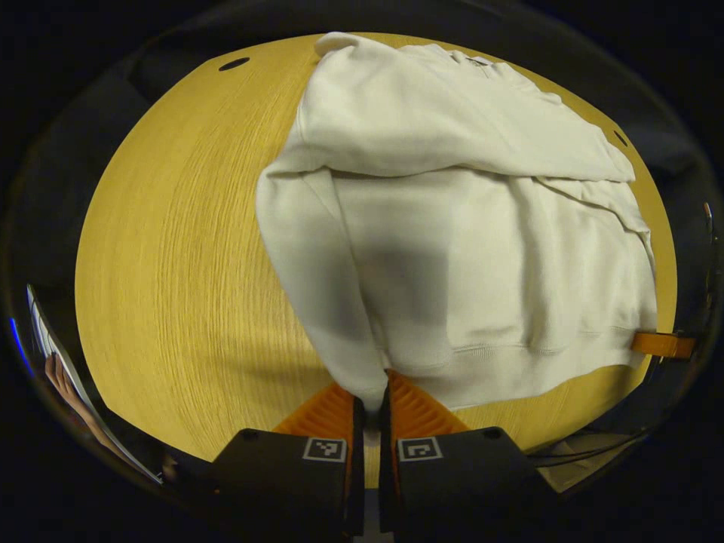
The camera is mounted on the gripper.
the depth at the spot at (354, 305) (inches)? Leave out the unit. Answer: 5.4
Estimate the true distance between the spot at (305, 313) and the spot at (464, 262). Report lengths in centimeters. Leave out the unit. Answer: 11.0
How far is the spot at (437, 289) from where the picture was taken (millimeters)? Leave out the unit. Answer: 148
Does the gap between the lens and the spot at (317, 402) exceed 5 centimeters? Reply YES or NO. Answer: YES.
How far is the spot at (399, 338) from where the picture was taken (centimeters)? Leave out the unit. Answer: 14.5
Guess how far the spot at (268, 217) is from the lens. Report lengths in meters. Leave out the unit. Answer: 0.134
